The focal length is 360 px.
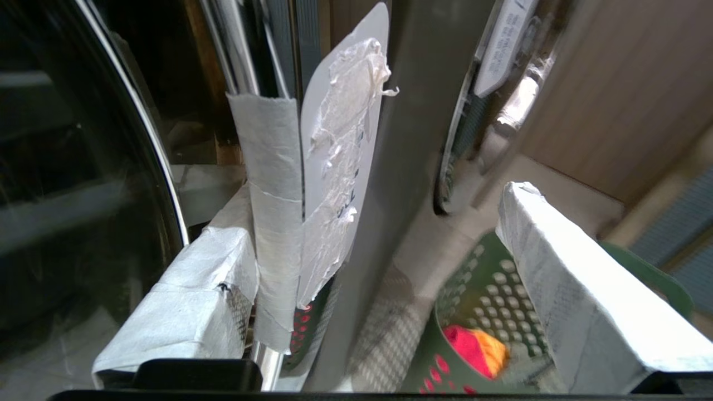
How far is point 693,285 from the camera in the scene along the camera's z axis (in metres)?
0.78

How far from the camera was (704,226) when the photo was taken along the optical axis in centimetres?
71.7

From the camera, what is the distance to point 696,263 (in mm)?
759

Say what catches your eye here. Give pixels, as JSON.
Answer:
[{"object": "taped strip", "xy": [273, 223]}]

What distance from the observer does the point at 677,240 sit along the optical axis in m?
0.75

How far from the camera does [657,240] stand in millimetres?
764

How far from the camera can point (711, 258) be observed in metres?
0.74

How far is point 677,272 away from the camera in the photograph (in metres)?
0.78
